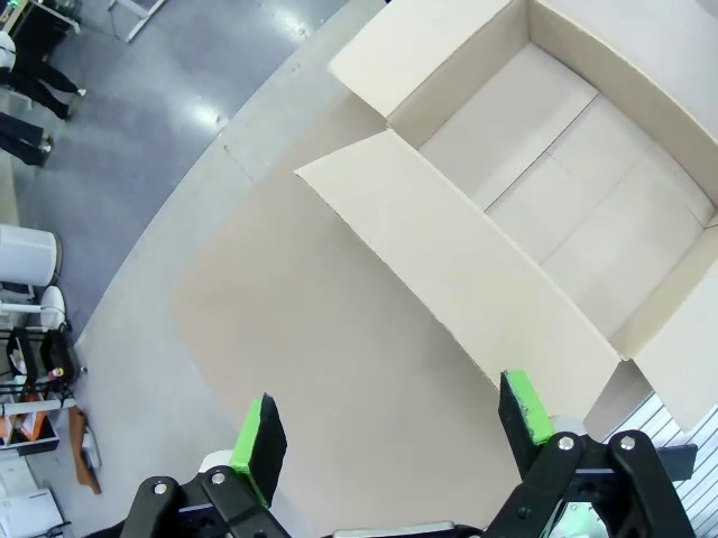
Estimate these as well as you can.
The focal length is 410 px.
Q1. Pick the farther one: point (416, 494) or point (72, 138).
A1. Point (72, 138)

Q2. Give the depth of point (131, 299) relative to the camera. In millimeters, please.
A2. 1982 mm

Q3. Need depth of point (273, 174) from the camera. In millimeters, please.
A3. 603 mm

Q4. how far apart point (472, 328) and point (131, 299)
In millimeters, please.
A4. 2129 mm

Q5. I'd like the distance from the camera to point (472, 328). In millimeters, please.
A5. 312 mm

